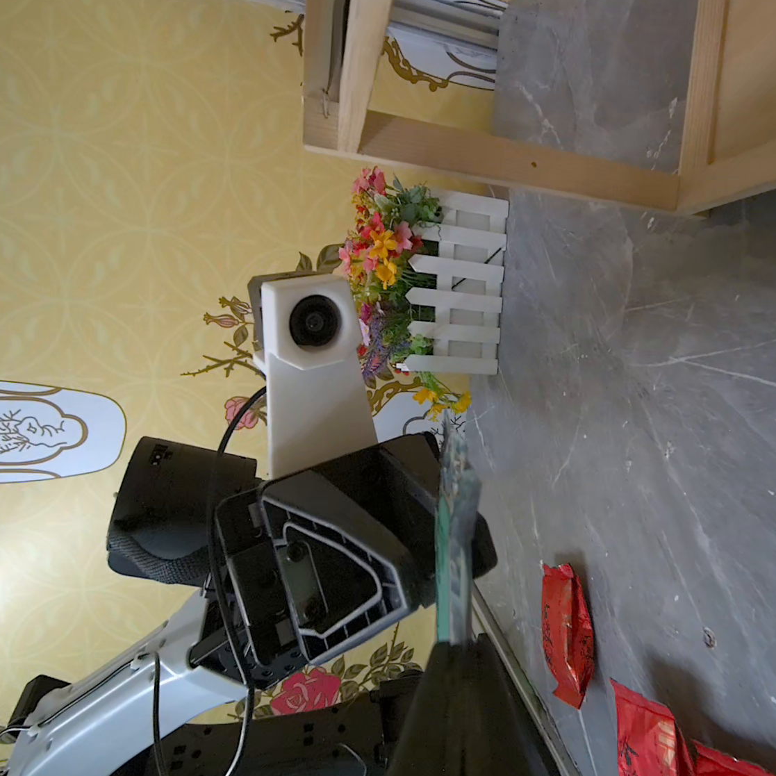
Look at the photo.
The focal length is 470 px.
Question: How wide does the red packet located at (566, 620) measure? Use millimetres. A rough figure will do.
Answer: Approx. 44 millimetres.

Question: From where this photo was taken, how far away is the red packet located at (566, 620)? Use millimetres. A rough figure will do.
Answer: Approx. 379 millimetres.

